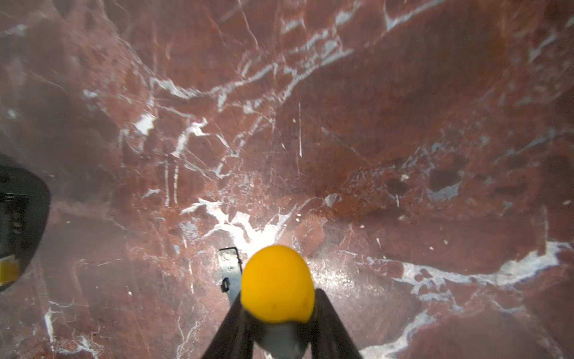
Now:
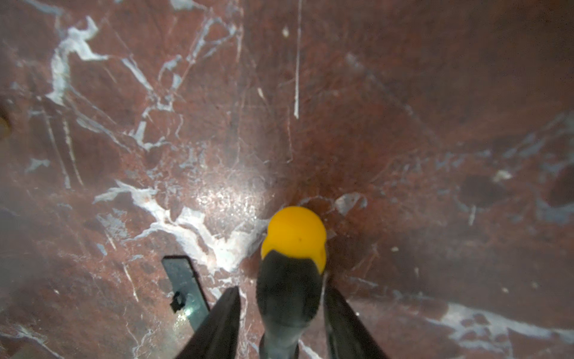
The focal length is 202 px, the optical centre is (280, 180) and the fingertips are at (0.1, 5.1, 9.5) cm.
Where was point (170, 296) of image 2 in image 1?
[219, 284]
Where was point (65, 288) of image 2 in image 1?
[138, 289]
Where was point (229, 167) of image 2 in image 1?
[266, 184]
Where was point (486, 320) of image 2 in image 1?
[429, 273]
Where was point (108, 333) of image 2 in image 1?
[160, 332]
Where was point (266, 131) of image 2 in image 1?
[286, 164]
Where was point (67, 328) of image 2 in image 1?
[125, 333]
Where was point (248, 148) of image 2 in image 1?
[276, 173]
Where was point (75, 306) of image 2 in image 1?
[140, 306]
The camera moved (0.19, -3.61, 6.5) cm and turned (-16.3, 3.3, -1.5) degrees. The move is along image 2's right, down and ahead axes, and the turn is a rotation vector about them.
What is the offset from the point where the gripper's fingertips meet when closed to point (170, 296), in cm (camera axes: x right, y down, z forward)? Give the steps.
Same point in image 1: (219, 284)
Lens distortion: small
With the camera's turn undone = (219, 284) rotated by (16.3, -3.3, 1.5) degrees = (211, 219)
Shift in y = 219 - 296 = -77 px
Pixels from centre = 219 - 180 = 39 px
Depth = (focal length * move down - pixels from centre * move ahead) / shift = (202 * (-3.61) - 39 * 6.5) / (-77) = (-729.22 - 253.5) / (-77) = -982.72 / (-77) = 12.8 cm
Right of the camera ≈ -7.0 cm
Down from the camera ≈ 6.8 cm
Offset = (right, down, depth) - fingertips = (-7.0, 6.8, 12.8) - (0.1, 5.1, 9.5) = (-7.1, 1.7, 3.3) cm
Would the fingertips close on that exact spot? no
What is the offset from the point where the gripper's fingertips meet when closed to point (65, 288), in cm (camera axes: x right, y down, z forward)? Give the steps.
Same point in image 1: (138, 289)
Lens distortion: small
With the camera's turn undone = (138, 289) rotated by (16.3, -3.3, 1.5) degrees = (134, 222)
Shift in x = 134 - 65 = 69 px
Pixels from centre = 134 - 280 = -146 px
Depth = (focal length * move right - pixels from centre * move ahead) / shift = (202 * 0.19 - (-146) * 6.5) / 69 = (38.38 - (-949)) / 69 = 987.38 / 69 = 14.3 cm
Right of the camera ≈ -15.3 cm
Down from the camera ≈ 7.2 cm
Offset = (right, down, depth) - fingertips = (-15.3, 7.2, 14.3) - (0.1, 5.1, 9.5) = (-15.4, 2.1, 4.8) cm
Would the fingertips close on that exact spot? no
